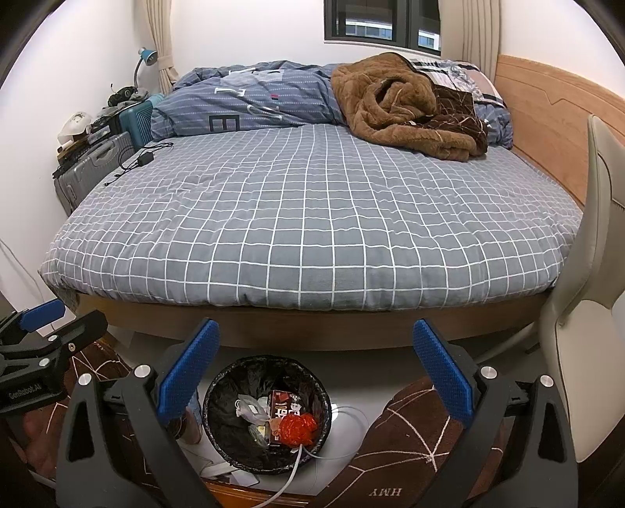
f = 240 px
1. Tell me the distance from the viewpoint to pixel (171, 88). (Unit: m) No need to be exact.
Around 1.00 m.
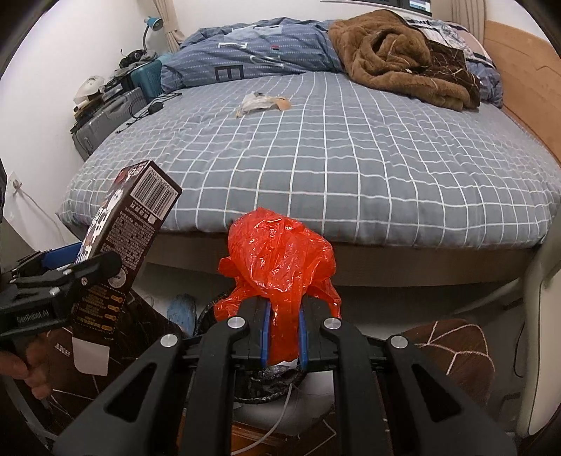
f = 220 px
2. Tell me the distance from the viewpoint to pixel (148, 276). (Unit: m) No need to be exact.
Around 0.84 m.
